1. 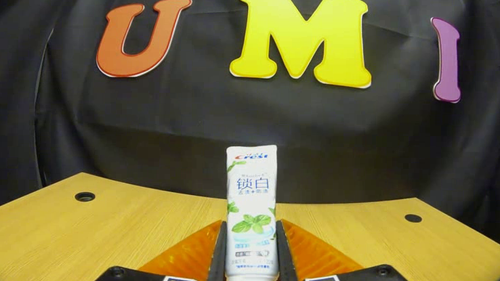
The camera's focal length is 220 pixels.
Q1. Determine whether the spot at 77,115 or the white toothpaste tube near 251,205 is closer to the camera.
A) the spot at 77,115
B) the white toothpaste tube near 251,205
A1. B

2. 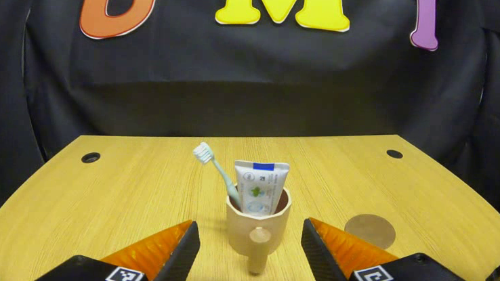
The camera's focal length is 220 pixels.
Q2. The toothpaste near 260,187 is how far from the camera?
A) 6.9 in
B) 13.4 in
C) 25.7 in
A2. A

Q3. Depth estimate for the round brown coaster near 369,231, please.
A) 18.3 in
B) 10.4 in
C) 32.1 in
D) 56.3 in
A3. B

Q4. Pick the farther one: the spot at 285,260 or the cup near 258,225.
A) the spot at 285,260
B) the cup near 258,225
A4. A

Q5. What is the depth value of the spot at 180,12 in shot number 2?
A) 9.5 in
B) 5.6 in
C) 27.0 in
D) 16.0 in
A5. D

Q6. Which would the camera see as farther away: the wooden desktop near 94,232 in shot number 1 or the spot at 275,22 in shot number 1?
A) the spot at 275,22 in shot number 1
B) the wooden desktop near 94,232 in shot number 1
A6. A

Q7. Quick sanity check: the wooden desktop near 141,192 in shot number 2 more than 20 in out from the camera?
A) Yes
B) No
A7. B

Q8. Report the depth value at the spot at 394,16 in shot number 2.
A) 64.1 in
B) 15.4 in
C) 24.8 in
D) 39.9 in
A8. B

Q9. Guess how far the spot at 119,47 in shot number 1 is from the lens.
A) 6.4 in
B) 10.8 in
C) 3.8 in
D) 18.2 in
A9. D

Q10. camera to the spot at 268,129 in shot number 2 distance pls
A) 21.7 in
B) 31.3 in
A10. A

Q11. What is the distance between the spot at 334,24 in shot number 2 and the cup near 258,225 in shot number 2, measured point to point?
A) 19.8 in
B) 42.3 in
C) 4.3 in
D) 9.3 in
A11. A

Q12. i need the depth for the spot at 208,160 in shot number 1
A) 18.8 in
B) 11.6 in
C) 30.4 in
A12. A

